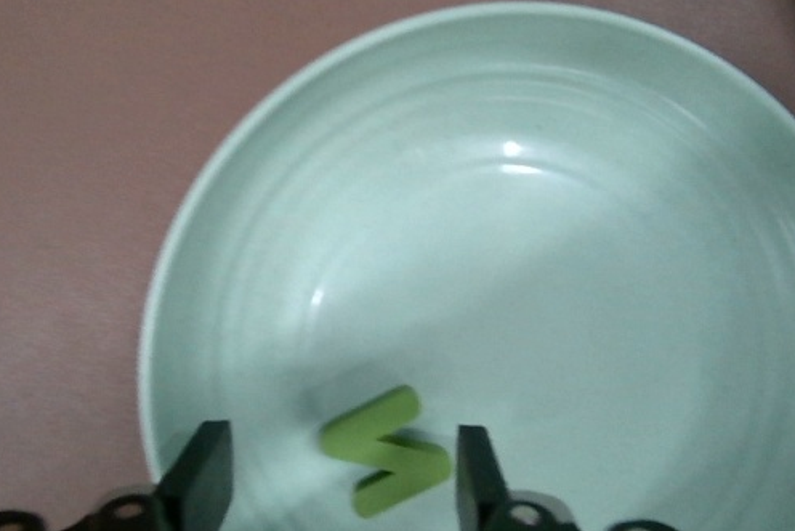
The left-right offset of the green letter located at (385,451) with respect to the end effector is 1 centimeter right.
